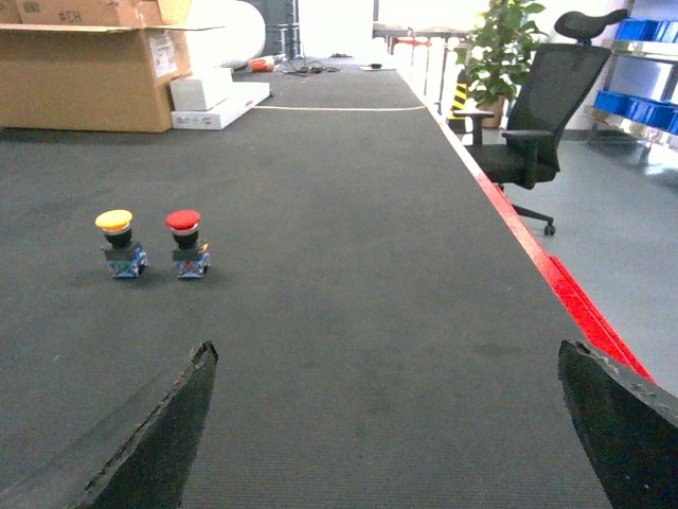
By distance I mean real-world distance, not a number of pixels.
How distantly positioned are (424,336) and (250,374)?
0.174 m

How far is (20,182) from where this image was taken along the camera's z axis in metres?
0.801

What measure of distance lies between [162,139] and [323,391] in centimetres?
92.0

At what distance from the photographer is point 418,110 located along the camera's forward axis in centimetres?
137.7

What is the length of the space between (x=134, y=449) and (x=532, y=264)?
572mm

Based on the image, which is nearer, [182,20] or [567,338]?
[567,338]

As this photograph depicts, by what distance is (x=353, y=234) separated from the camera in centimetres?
63.3

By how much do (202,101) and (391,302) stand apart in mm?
902

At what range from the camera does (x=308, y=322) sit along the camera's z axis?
0.448 metres

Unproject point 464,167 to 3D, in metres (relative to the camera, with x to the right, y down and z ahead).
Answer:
(0.252, -0.210, 0.918)

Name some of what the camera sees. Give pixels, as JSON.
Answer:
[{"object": "office chair", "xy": [535, 107]}]

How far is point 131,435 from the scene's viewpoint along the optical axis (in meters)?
0.069

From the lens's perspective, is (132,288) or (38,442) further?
(132,288)

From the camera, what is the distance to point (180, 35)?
3.801ft

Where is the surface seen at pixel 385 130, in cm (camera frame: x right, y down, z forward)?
(10.1, -35.9, 114.5)

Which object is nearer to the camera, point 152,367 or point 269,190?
point 152,367

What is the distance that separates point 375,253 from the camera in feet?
1.915

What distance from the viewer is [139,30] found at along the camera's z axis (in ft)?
3.213
